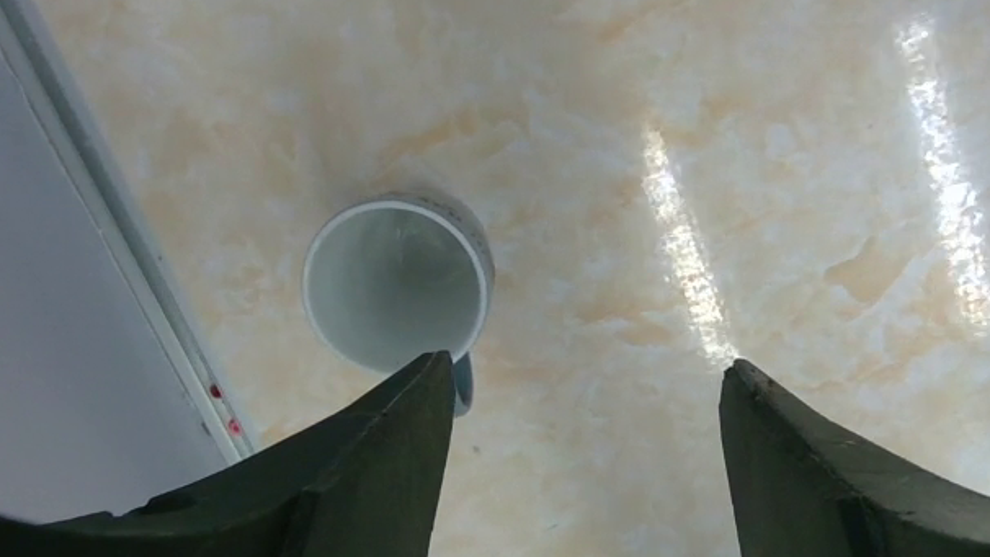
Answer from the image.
claw tip to the mug distance (m) ... 0.21
